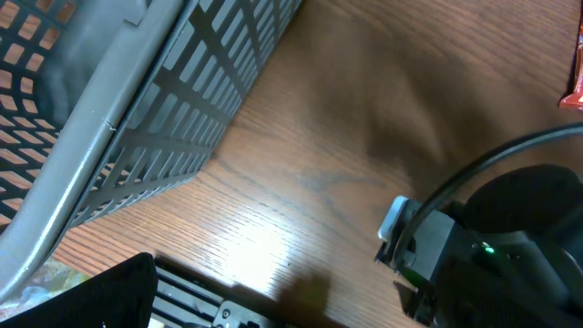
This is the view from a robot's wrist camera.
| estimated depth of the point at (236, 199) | 15.1 inches |
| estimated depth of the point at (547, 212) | 5.5 inches |
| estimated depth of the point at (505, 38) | 14.9 inches |
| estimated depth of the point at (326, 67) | 15.1 inches |
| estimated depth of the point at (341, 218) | 14.8 inches |
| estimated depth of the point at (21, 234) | 4.2 inches |
